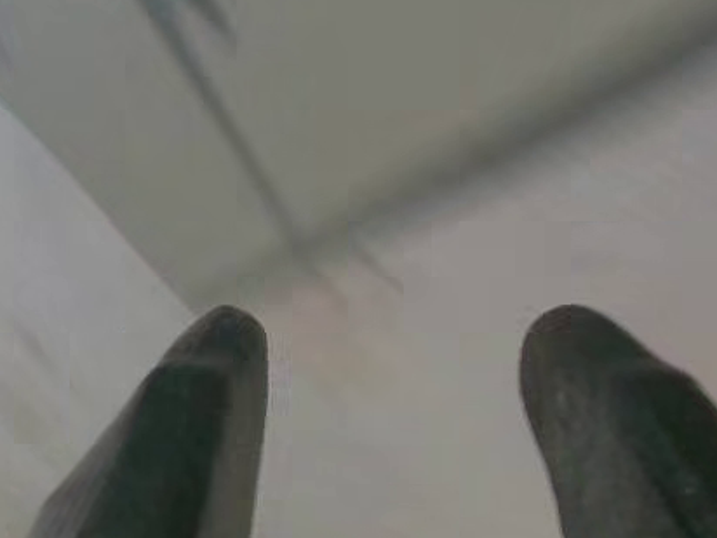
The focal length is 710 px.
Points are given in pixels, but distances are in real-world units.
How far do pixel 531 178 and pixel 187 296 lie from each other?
0.137 meters

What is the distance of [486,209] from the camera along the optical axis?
0.543ft

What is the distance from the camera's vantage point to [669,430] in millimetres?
67

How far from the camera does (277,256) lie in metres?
0.209

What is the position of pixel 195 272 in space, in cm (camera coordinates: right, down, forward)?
(-5.4, 0.1, 23.2)

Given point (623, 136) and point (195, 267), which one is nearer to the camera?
point (623, 136)

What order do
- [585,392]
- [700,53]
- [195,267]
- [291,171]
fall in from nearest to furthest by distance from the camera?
1. [585,392]
2. [700,53]
3. [291,171]
4. [195,267]

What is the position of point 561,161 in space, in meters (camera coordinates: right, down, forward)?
(0.043, -0.023, 0.149)

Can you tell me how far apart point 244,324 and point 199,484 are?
32 millimetres

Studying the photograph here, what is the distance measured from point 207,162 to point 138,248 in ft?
0.198

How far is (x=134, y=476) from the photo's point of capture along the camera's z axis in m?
0.060

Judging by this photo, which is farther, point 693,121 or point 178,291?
point 178,291

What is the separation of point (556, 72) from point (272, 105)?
6.8 cm

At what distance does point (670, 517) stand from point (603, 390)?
0.056 feet

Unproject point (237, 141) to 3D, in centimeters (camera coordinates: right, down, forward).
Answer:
(-3.2, -3.3, 18.4)

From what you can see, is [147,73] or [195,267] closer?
[147,73]

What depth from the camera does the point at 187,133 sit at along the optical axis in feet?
0.626

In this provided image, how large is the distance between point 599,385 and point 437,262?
0.106 m

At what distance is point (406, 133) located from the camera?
0.160 metres

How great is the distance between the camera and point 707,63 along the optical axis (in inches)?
4.88

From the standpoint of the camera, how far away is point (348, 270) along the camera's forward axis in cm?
19.9

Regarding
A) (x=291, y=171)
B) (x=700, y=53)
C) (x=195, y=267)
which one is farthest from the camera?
(x=195, y=267)

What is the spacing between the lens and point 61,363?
338 millimetres
